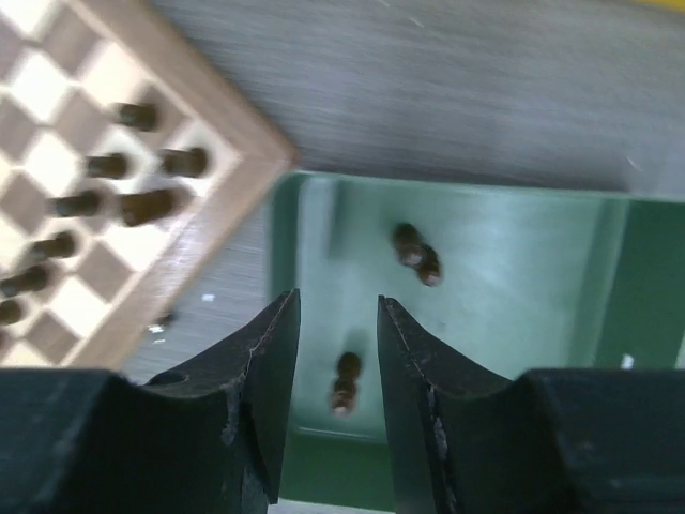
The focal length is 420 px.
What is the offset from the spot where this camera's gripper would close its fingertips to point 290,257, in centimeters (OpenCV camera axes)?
(-2.9, -1.7, 9.9)

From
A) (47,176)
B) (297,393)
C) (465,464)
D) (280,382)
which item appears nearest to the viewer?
(465,464)

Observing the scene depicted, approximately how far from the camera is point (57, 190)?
23.9 cm

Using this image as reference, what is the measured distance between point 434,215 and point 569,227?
7.8cm

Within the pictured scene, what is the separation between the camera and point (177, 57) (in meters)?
0.216

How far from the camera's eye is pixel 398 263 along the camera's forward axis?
10.05 inches

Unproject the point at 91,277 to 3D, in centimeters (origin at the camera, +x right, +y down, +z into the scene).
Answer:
(-15.2, 1.3, 25.0)

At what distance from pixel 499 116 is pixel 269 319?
18.4cm

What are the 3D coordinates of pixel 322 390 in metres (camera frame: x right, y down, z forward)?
(-0.014, 0.089, 0.279)

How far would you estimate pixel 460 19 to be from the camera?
0.223 m

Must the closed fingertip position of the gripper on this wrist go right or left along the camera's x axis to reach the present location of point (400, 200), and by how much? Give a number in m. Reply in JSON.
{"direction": "right", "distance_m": 0.036}

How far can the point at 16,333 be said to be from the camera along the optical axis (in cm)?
26.3

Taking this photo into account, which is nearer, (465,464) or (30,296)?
(465,464)

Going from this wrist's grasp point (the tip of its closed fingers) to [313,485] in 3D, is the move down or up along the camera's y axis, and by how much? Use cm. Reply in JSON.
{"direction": "down", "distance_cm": 11.7}

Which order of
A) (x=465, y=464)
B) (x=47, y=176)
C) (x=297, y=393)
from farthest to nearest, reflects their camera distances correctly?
(x=297, y=393) → (x=47, y=176) → (x=465, y=464)

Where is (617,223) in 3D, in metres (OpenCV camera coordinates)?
(0.157, -0.019, 0.238)

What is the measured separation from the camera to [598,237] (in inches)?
9.48

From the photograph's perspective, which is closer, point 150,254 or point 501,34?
point 501,34

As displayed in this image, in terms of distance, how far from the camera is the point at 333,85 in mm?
236

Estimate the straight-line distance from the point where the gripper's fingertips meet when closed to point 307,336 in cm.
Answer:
12.9

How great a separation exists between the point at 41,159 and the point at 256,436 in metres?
0.238

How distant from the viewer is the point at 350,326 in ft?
0.876

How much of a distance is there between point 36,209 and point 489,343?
28.4 centimetres

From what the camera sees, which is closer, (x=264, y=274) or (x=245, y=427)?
(x=245, y=427)

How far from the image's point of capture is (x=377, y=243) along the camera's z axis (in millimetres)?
254

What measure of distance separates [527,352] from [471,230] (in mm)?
86

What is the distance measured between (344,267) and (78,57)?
0.185 meters
